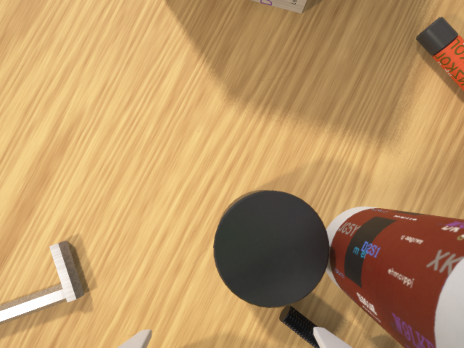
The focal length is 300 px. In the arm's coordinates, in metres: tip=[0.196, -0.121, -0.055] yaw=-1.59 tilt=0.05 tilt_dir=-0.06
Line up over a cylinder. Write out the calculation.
Cylinder: pixel (270, 248)
Going straight down, the gripper lands at: (232, 296)
Offset right in the picture: about 0.018 m
Offset up in the picture: about 0.033 m
Picture right, in the arm's axes = (cos(yaw), sin(yaw)) = (cos(-1.59), sin(-1.59)) = (-0.019, -1.000)
Picture up, in the arm's axes = (-sin(yaw), cos(yaw)) = (1.000, -0.019)
Move = offset right * picture right + offset up * picture up = 0.018 * (-0.019, -1.000) + 0.033 * (1.000, -0.019) = (0.033, -0.019) m
Target = tip + move = (0.196, -0.121) + (0.033, -0.019) = (0.229, -0.140) m
Length of the move = sqrt(0.033^2 + (-0.019)^2) = 0.038 m
Lined up before the move (within 0.02 m)? 0.038 >= 0.02, so no
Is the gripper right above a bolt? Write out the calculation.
Bolt: pixel (299, 324)
Going straight down, the gripper lands at: (232, 296)
Offset right in the picture: about 0.034 m
Offset up in the picture: about -0.010 m
Picture right, in the arm's axes = (cos(yaw), sin(yaw)) = (cos(-1.59), sin(-1.59)) = (-0.019, -1.000)
Picture up, in the arm's axes = (-sin(yaw), cos(yaw)) = (1.000, -0.019)
Move = offset right * picture right + offset up * picture up = 0.034 * (-0.019, -1.000) + (-0.010) * (1.000, -0.019) = (-0.011, -0.034) m
Target = tip + move = (0.196, -0.121) + (-0.011, -0.034) = (0.185, -0.155) m
Length of the move = sqrt((-0.011)^2 + (-0.034)^2) = 0.036 m
Lined up (within 0.02 m)? 0.036 >= 0.02, so no
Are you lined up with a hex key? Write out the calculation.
Hex key: pixel (49, 294)
Going straight down, the gripper lands at: (232, 296)
Offset right in the picture: about -0.097 m
Offset up in the picture: about 0.005 m
Picture right, in the arm's axes = (cos(yaw), sin(yaw)) = (cos(-1.59), sin(-1.59)) = (-0.019, -1.000)
Picture up, in the arm's axes = (-sin(yaw), cos(yaw)) = (1.000, -0.019)
Move = offset right * picture right + offset up * picture up = -0.097 * (-0.019, -1.000) + 0.005 * (1.000, -0.019) = (0.007, 0.097) m
Target = tip + move = (0.196, -0.121) + (0.007, 0.097) = (0.203, -0.024) m
Length of the move = sqrt(0.007^2 + 0.097^2) = 0.097 m
Lined up (within 0.02 m)? 0.097 >= 0.02, so no
